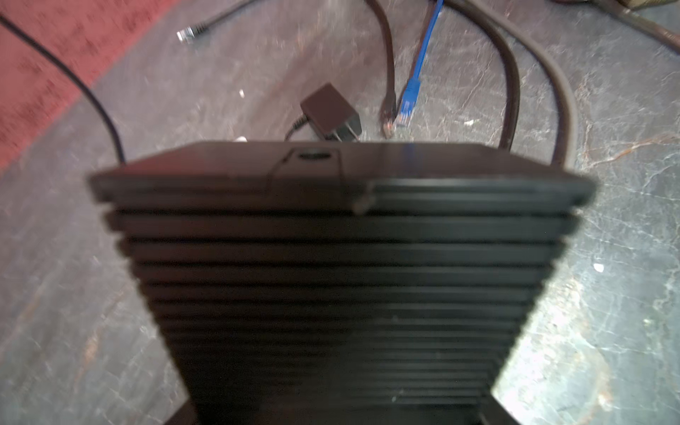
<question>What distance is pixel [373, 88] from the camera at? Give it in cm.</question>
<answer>Approximately 23.9 centimetres.</answer>
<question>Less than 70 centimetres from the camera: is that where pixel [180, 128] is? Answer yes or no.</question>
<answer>Yes.</answer>
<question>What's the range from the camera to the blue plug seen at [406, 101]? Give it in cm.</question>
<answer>Approximately 21.1 centimetres.</answer>
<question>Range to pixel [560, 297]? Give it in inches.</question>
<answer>Approximately 5.7 inches.</answer>
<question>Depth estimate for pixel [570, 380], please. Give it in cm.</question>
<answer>Approximately 13.1 centimetres.</answer>
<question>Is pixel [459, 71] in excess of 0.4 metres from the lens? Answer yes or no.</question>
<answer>No.</answer>
